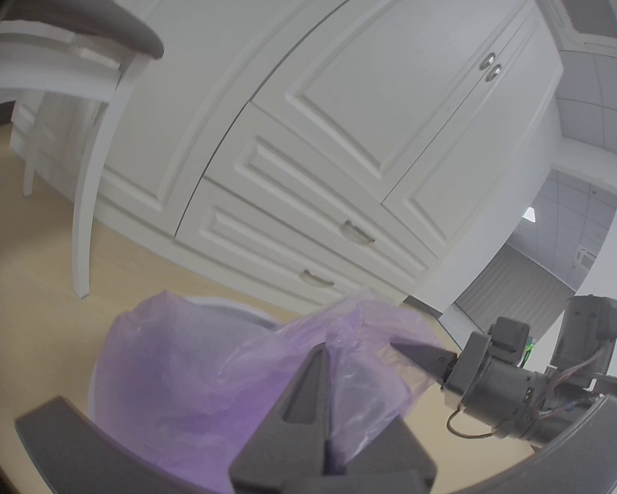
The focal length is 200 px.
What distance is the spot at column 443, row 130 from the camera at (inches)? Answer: 16.6 inches
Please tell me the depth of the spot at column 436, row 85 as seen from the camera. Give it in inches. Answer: 14.1 inches
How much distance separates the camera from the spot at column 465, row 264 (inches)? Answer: 62.7 inches
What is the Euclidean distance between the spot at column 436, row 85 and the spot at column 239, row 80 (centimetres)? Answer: 47.9 centimetres
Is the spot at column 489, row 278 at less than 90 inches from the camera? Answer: No
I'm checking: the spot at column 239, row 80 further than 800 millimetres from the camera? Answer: No
